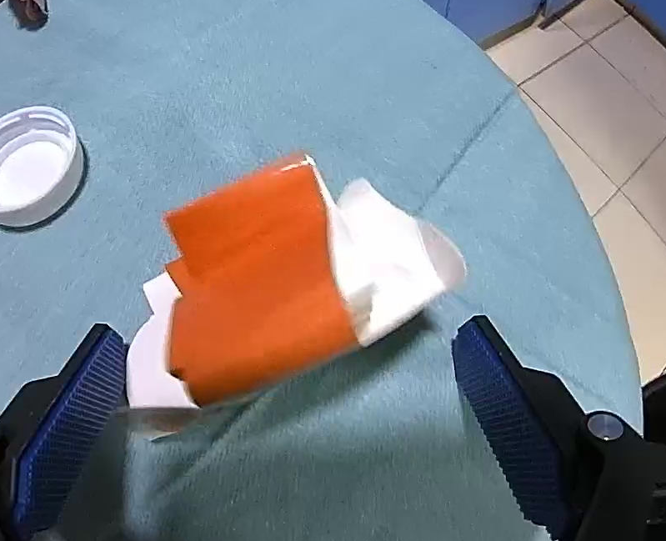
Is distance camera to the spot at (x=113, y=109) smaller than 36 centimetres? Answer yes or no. Yes.
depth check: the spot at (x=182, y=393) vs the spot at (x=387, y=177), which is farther spot at (x=387, y=177)
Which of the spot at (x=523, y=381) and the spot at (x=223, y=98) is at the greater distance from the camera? spot at (x=223, y=98)
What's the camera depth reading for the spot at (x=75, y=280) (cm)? 13.1
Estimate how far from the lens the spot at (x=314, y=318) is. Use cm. 9.1
